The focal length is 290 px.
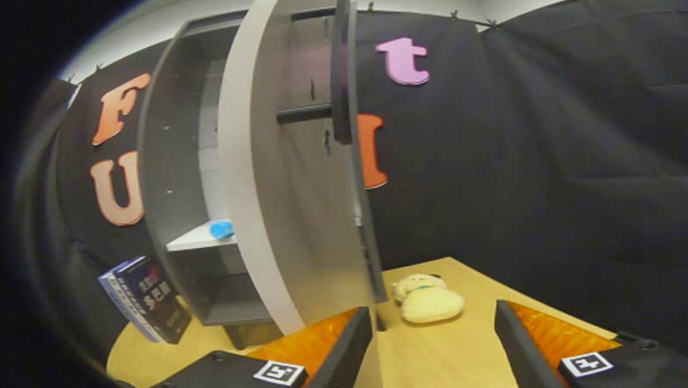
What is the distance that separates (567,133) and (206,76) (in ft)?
4.25

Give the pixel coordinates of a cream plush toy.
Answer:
[428, 299]

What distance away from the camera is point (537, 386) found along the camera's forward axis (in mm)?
57

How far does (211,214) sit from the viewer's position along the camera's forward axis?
2.640 ft

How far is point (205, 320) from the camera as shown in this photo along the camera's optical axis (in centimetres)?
60.5

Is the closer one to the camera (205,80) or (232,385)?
(232,385)

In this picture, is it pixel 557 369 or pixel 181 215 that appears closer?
pixel 557 369

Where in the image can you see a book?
(146,299)

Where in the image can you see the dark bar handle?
[340,66]

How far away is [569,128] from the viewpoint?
80.7 centimetres

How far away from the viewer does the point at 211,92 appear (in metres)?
0.78

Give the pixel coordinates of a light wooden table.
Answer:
(438,384)

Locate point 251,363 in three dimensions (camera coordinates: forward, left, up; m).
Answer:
(0.081, 0.038, -0.065)

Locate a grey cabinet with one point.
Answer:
(181, 175)

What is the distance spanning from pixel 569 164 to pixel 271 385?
1165 mm

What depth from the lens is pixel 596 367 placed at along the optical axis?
0.148ft

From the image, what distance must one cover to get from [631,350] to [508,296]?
31.82 inches

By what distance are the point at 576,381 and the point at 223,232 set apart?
1.707ft

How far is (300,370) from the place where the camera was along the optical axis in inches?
3.13

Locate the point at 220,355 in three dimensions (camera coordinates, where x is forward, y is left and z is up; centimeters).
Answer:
(8.3, 5.2, -6.4)

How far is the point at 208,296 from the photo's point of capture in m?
0.68

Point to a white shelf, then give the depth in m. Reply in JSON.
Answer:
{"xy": [198, 238], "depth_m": 0.594}
